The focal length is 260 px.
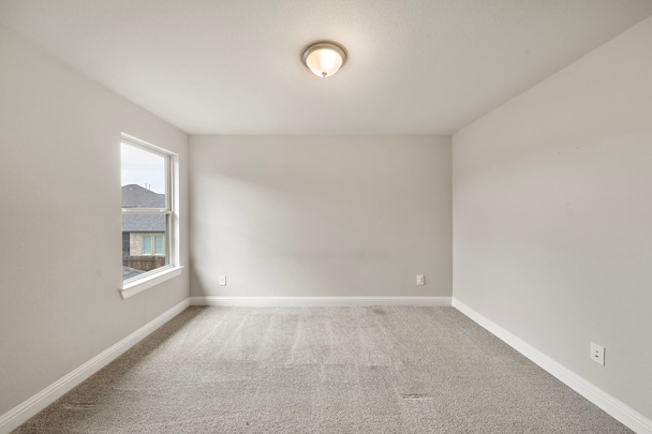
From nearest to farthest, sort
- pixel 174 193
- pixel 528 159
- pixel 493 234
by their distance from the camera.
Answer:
pixel 528 159 < pixel 493 234 < pixel 174 193

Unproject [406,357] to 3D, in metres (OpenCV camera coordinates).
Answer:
(0.69, 1.19, 2.19)

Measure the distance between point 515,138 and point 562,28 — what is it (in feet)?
3.38

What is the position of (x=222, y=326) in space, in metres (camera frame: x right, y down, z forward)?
(-1.12, 1.18, 2.78)

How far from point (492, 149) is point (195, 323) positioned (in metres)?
3.66

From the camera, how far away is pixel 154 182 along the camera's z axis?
9.50 ft

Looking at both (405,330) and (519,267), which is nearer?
(519,267)

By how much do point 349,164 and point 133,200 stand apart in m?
2.43

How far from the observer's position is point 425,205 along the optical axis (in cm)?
343

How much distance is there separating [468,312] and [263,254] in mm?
2621

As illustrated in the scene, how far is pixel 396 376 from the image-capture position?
1929 mm

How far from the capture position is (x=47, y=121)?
1644 millimetres

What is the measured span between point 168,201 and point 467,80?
11.0 ft

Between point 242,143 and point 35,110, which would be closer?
point 35,110

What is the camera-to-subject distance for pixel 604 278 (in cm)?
160

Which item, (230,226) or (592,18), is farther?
(230,226)

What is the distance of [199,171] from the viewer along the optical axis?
133 inches

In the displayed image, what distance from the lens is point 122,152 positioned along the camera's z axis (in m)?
2.41

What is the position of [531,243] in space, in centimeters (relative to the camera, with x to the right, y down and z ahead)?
(171, 22, 214)

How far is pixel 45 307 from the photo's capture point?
1630 mm

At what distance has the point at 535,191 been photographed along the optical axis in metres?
2.10

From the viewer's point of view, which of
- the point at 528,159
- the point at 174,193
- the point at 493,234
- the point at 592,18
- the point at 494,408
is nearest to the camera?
the point at 592,18

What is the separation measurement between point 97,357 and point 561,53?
3.93m
